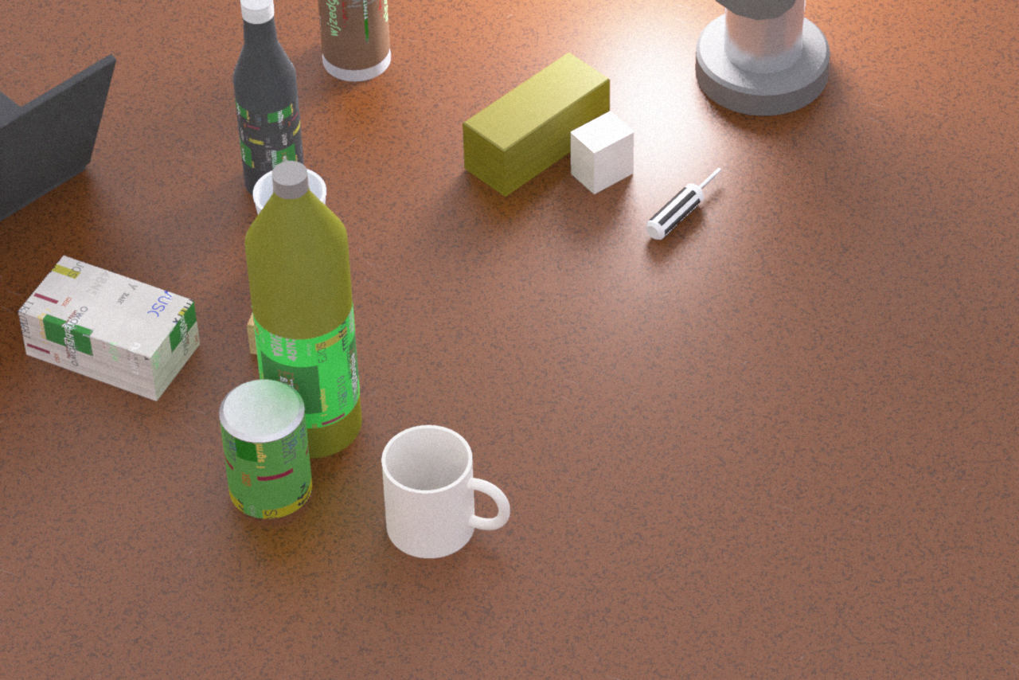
Please determine how far apart the block at [533, 123] and the mug at [434, 492] are. Answer in feet. Leave out the unit. 1.6
Let me know the depth of the box at [109, 327]. Answer in feet. Leave out the unit. 9.2
I'd like to know the distance between the box at [109, 327] and pixel [237, 587]. Answer in feet. Leave out the unit. 1.0
What distance separates the mug at [434, 492] from the camera (feet)? Leave out the unit. 8.6
Using depth, how far is pixel [343, 72] from pixel [898, 580] (feet)? Leave out the unit. 2.7
I'm wondering how far pixel [1005, 453] is from pixel [325, 435]. Answer in feet. Leave out the unit. 2.0
What's the range from the camera to pixel [1005, 453] (feet)? Leave out the unit. 9.1
I need to know if pixel [237, 587] is closer than 5.9 ft to the camera. No
